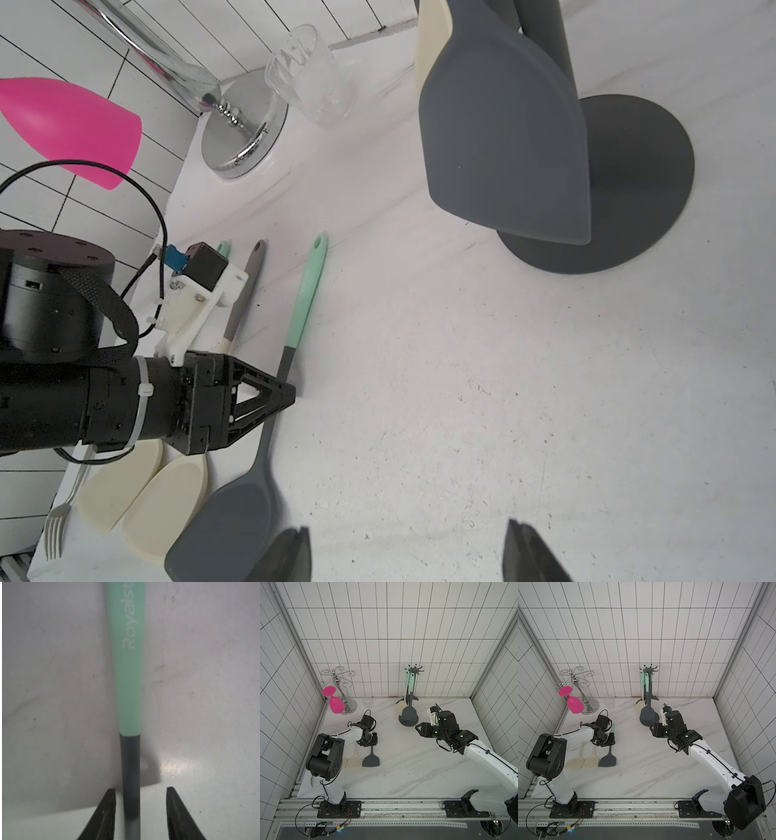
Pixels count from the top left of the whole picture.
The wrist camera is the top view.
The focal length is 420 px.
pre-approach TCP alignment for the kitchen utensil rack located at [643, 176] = 6.6 inches right; 1.4 inches up.
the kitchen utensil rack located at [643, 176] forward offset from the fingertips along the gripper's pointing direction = 9.5 inches.
